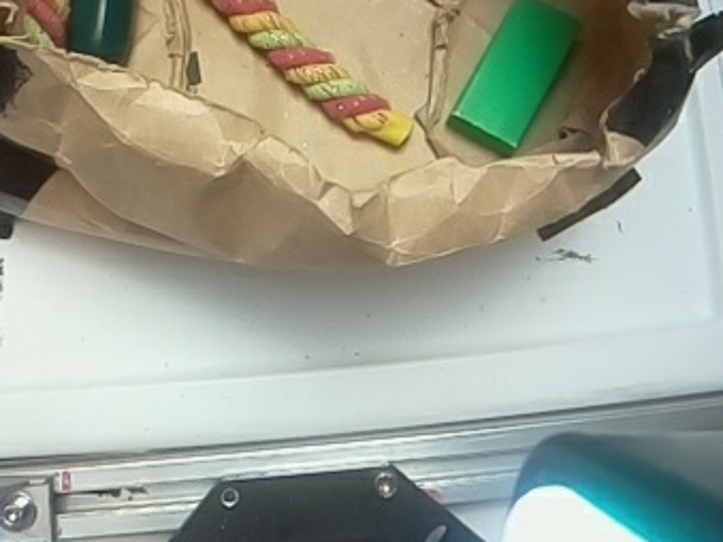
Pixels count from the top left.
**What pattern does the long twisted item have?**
It has spiralling stripes of red, yellow and green.

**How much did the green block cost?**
I can't tell its price from the photo.

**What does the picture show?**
A crumpled brown paper container holding a few colourful objects sits on a white surface, with a metal rail and black bracket along the bottom.

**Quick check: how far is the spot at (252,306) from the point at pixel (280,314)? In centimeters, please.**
About 1.2 cm apart.

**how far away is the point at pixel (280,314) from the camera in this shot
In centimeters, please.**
It's 28.9 cm away.

